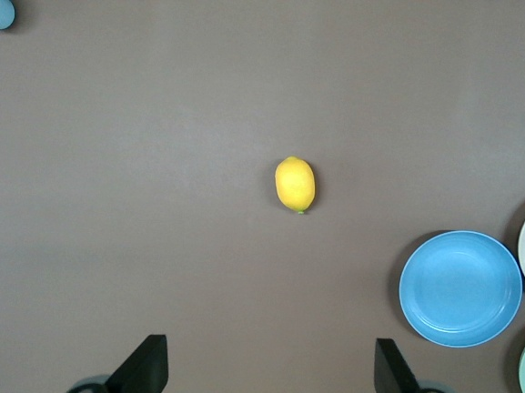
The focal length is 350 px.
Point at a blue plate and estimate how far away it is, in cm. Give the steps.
Position in the image: (461, 277)
Opposite edges: (399, 289), (521, 289)
Size in the image = 521 - 399 = 122 px
Actual size ≈ 19.1 cm
Distance from the camera = focal length · actual size / size in the image = 350 · 19.1 / 122 = 54.8 cm
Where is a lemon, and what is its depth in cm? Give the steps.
Position in the image: (294, 175)
Opposite edges: (294, 156), (294, 210)
Size in the image = 210 - 156 = 54 px
Actual size ≈ 8.6 cm
Distance from the camera = focal length · actual size / size in the image = 350 · 8.6 / 54 = 55.7 cm
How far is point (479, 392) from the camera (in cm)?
59.9
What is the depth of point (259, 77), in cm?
59.1
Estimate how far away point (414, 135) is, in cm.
58.1
